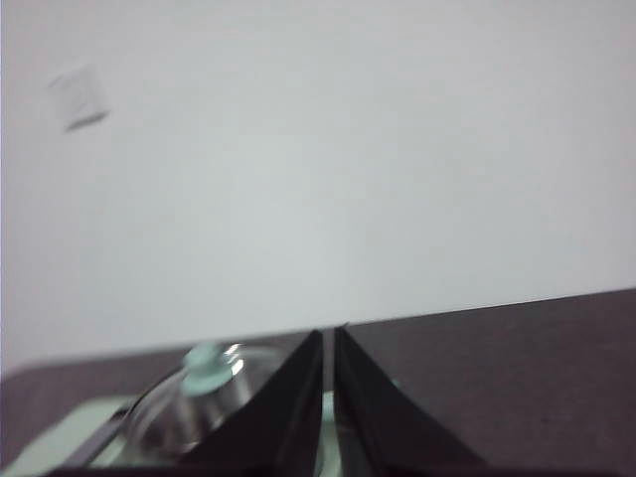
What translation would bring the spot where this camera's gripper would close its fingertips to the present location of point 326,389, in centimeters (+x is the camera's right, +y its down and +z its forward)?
(0.0, 17.1, 46.8)

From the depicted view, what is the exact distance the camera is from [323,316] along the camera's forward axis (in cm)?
82.0

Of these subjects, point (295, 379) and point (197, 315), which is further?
point (197, 315)

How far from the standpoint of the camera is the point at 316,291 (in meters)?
0.811

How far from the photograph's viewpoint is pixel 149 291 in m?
0.872

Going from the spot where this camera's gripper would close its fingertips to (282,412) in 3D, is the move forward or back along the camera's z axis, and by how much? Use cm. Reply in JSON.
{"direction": "back", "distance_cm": 4.3}

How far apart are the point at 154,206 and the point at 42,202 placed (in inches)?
9.28

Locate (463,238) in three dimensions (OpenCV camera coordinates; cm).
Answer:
(22.5, 0.3, 73.2)

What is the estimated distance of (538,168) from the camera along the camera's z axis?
2.231 ft

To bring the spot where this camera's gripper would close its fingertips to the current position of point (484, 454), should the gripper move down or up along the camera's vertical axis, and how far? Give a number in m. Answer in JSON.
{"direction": "down", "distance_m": 0.189}

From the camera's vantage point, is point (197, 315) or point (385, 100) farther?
point (197, 315)

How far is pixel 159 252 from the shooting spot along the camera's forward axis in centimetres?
84.6

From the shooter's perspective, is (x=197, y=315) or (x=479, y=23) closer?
(x=479, y=23)

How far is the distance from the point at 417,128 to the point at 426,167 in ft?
0.204

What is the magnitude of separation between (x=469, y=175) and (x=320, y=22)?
32.9 cm

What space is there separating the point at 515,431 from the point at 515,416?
0.024 meters

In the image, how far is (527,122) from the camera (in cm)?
66.7

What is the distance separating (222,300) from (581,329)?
595mm

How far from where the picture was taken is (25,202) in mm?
874

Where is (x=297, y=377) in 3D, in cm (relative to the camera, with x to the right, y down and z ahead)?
(-0.6, 2.9, 9.3)

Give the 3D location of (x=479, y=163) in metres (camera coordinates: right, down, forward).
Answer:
(0.238, -0.114, 0.695)

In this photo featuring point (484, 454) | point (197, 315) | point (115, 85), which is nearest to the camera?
point (484, 454)

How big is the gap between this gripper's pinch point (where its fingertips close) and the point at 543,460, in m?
0.410

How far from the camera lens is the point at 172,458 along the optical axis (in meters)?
0.349

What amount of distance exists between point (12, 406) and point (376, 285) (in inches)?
27.25

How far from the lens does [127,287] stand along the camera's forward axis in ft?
2.884

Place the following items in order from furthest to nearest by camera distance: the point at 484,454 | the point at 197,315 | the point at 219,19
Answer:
the point at 197,315, the point at 219,19, the point at 484,454
